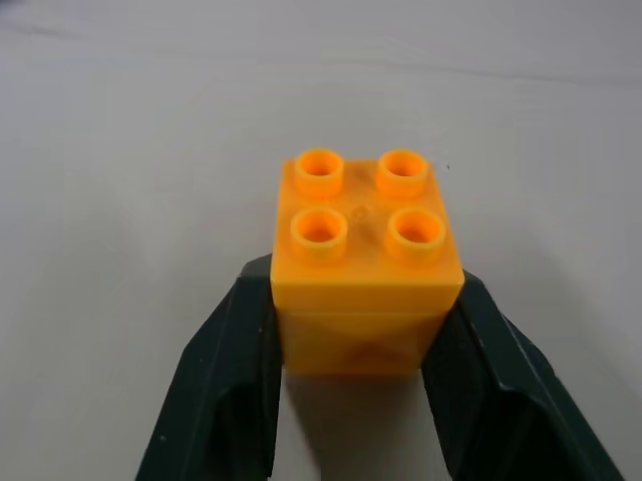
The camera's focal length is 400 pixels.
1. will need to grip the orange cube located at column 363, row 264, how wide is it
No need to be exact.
roughly 3cm
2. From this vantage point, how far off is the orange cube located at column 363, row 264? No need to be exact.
roughly 7cm
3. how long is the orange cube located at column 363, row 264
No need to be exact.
roughly 5cm
